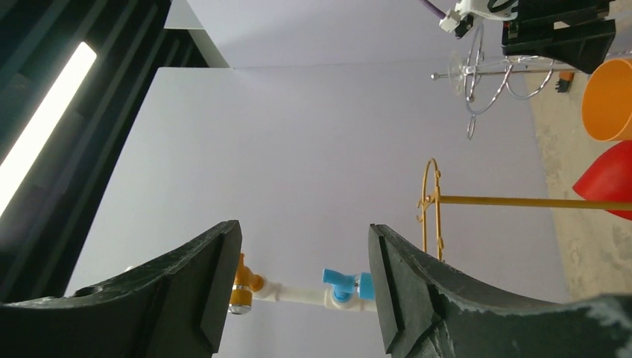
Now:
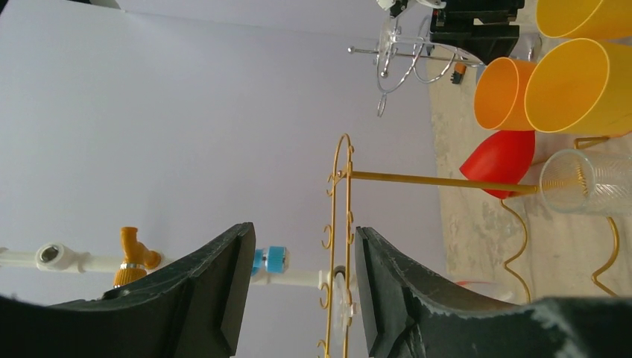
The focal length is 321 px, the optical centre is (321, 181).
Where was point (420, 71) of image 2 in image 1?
[516, 87]
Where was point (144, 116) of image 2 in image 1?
[248, 155]
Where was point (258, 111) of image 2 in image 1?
[347, 142]
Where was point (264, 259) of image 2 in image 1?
[357, 285]
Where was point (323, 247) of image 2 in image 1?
hidden
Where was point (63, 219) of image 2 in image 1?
hidden
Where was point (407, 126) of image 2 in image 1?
[506, 144]
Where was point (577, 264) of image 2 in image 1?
out of view
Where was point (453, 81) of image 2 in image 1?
[559, 90]
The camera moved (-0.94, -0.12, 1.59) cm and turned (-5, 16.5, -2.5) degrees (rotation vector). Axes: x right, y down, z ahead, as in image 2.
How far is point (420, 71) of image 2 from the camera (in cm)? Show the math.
Match in image 1: (516, 87)
Lens distortion: small
With the camera's turn undone = (516, 87) rotated by (5, -16.5, 2.5) degrees = (413, 75)
Disparity in x = 413 − 420 = -7 px, too small to triangulate
Estimated depth ≈ 97.7 cm
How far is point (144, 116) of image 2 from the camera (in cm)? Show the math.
Match in image 1: (248, 155)
Lens distortion: small
With the camera's turn undone = (248, 155) rotated by (5, -16.5, 2.5) degrees = (141, 116)
Disparity in x = 141 − 144 = -3 px, too small to triangulate
Estimated depth ≈ 82.1 cm
